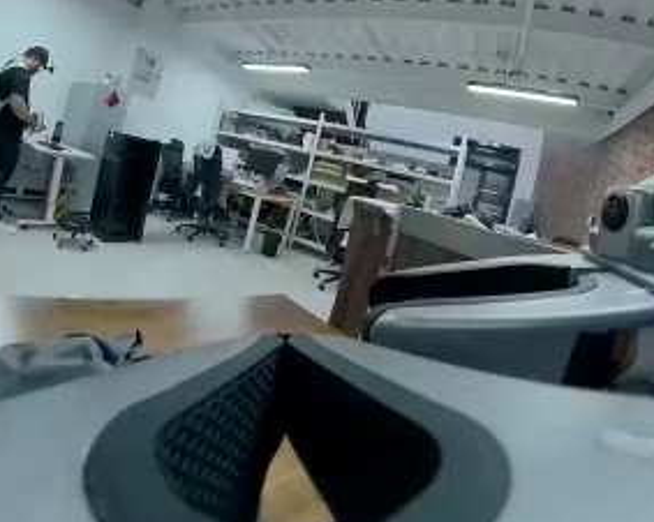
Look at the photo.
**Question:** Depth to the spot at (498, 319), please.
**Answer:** approximately 10.2cm

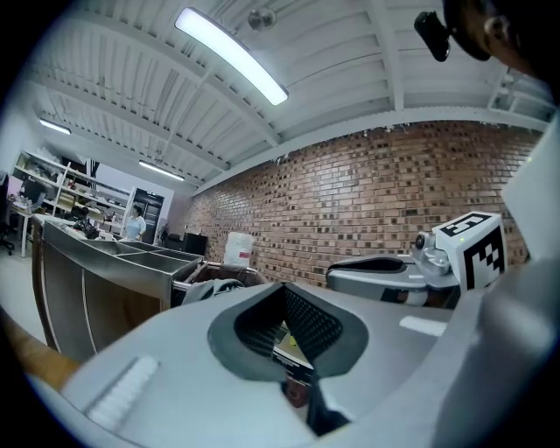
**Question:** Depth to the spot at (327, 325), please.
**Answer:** approximately 5.7cm

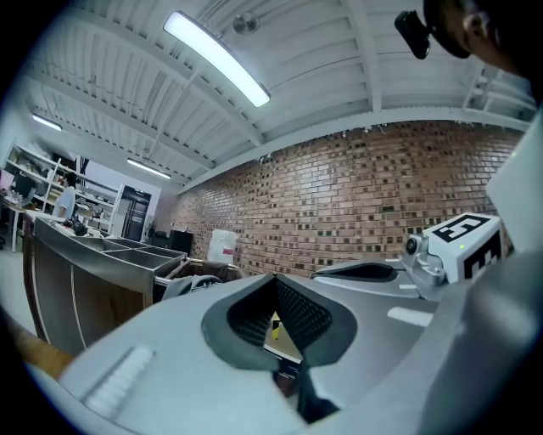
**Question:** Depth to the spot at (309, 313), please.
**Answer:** approximately 6.4cm

